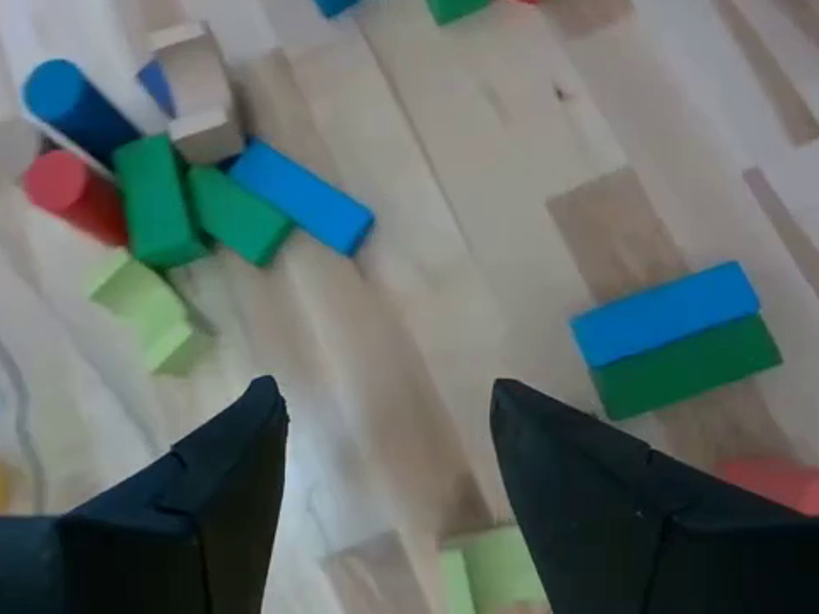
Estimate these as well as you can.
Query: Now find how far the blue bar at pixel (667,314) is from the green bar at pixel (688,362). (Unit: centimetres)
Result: ~2.3 centimetres
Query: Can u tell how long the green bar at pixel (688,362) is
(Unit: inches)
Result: ~3.1 inches
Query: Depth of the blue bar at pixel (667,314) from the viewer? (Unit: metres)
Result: ~0.247 metres
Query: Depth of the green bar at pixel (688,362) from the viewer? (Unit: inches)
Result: ~9.6 inches
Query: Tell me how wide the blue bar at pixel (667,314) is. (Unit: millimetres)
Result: ~25 millimetres
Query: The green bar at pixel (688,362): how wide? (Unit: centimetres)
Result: ~2.5 centimetres
